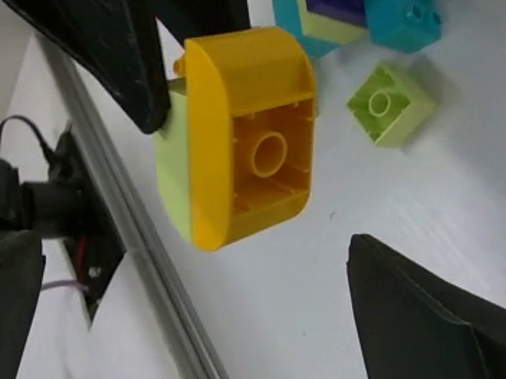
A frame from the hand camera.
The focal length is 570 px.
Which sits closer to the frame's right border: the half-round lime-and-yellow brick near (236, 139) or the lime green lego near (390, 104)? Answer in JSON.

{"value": "the lime green lego"}

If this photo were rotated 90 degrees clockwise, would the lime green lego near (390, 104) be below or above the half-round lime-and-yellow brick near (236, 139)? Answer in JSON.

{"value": "below"}

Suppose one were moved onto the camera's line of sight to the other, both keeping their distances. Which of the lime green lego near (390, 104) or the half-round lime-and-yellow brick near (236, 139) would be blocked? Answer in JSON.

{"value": "the lime green lego"}

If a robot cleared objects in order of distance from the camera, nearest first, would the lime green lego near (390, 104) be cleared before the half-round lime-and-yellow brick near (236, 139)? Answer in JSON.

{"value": "no"}

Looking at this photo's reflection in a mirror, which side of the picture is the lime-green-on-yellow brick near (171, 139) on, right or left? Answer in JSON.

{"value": "right"}

